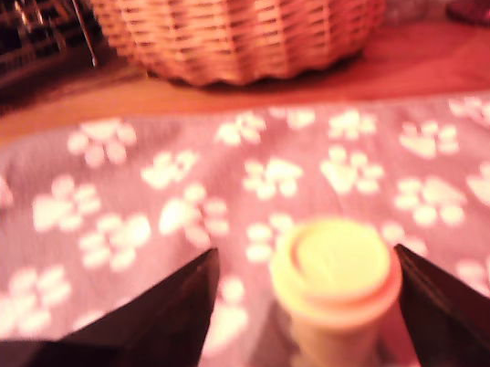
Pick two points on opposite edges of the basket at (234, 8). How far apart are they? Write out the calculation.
Actual size ~ 20.7 cm
Edges: (95, 15), (383, 15)
Apparent size = 383 - 95 = 288 px
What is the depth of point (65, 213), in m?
0.199
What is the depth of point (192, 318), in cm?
10.4
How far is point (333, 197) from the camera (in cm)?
19.7
